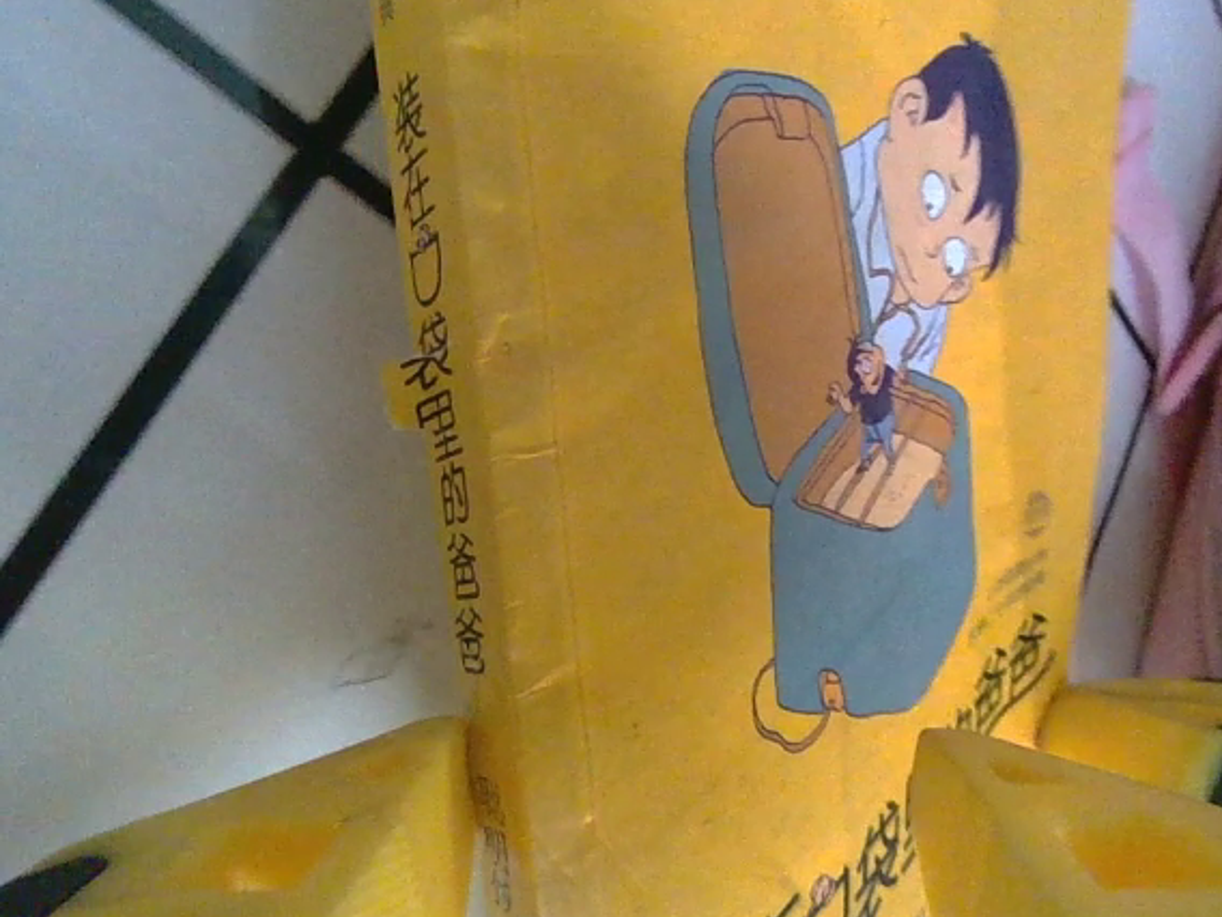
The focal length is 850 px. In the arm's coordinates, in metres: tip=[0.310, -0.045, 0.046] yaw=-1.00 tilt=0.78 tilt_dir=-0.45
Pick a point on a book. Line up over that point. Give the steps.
Book: pixel (754, 205)
Where the gripper would land: (662, 750)
Error right in the picture ≈ 0.015 m
Error up in the picture ≈ 0.064 m
Picture right, in the arm's axes = (cos(yaw), sin(yaw)) = (cos(-1.00), sin(-1.00)) = (0.540, -0.841)
Picture up, in the arm's axes = (-sin(yaw), cos(yaw)) = (0.841, 0.540)
Move = error right × picture right + error up × picture up = 0.015 × (0.540, -0.841) + 0.064 × (0.841, 0.540) = (0.062, 0.022) m
Goal = tip + move = (0.310, -0.045) + (0.062, 0.022) = (0.372, -0.023) m
Distance to move = √(0.062² + 0.022²) = 0.066 m
Lined up before moving (within 0.02 m)? 0.066 ≥ 0.02, so no
